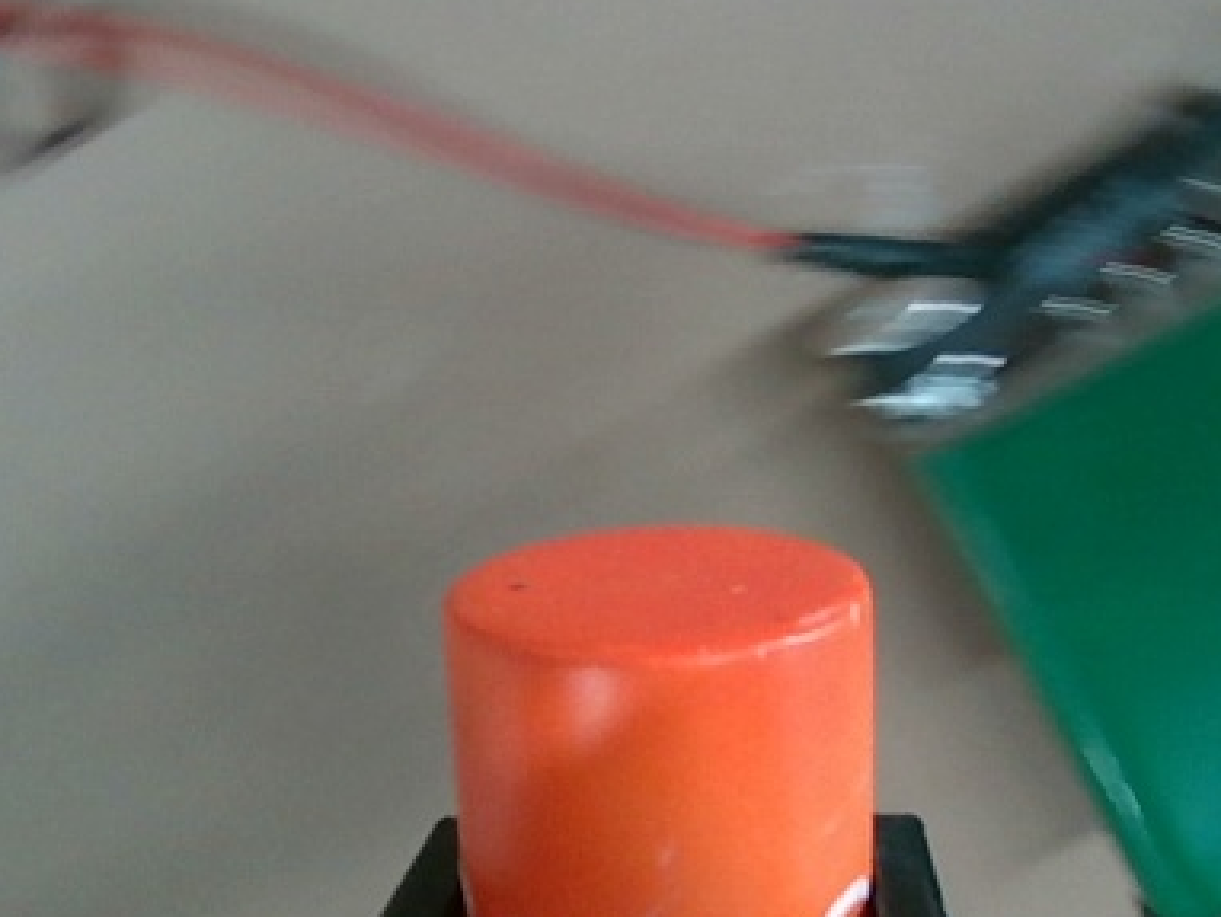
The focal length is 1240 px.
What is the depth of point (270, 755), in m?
0.33
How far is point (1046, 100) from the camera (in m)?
0.30
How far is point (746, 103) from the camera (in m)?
0.29
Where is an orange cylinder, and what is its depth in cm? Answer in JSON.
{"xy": [660, 685], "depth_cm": 11.3}
